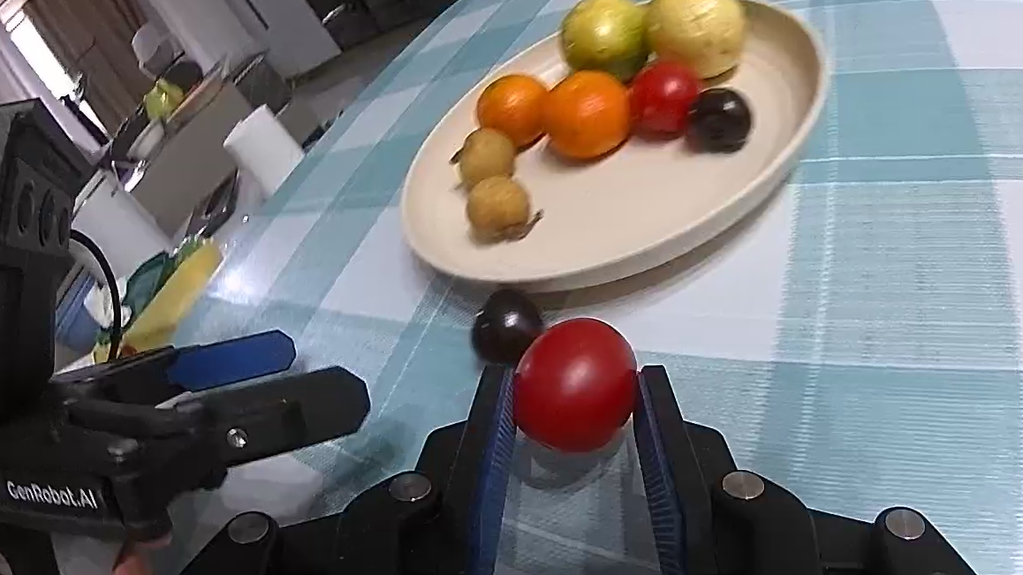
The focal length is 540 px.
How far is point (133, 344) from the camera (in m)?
0.450
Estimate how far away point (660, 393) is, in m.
0.109
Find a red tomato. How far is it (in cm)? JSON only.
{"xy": [576, 386], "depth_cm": 11.3}
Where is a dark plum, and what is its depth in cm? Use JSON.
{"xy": [505, 324], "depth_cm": 17.0}
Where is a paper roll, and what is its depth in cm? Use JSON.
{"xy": [262, 147], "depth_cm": 56.9}
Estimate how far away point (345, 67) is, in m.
2.678
